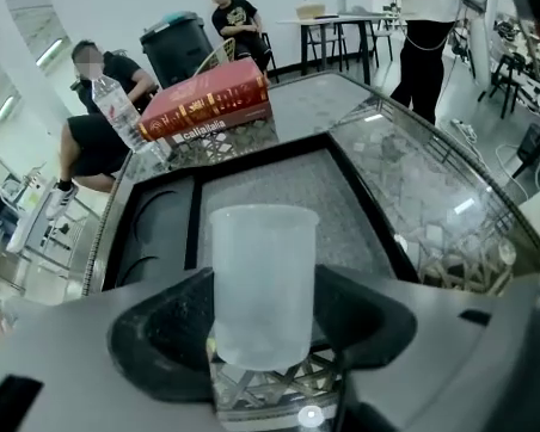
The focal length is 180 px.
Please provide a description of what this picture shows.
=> A gripper holds a translucent cup in front of a glass-topped table bearing a black tray, red books and a plastic bottle, with several people in the room behind it.
Is the tray at x=153, y=230 less than 400 mm from the camera? Reply YES or NO.
=> YES
Estimate the real-world distance between the spot at x=191, y=234 and the tray at x=153, y=230. In mm, please. Leave out the unit.
=> 54
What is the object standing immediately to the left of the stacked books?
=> A clear plastic bottle
What depth does the camera see the spot at x=362, y=168 at? In mm, please. Leave out the unit.
=> 229
Judging by depth only, is the spot at x=339, y=133 nearer to the viewer than the spot at x=191, y=234? Reply YES or NO.
=> NO
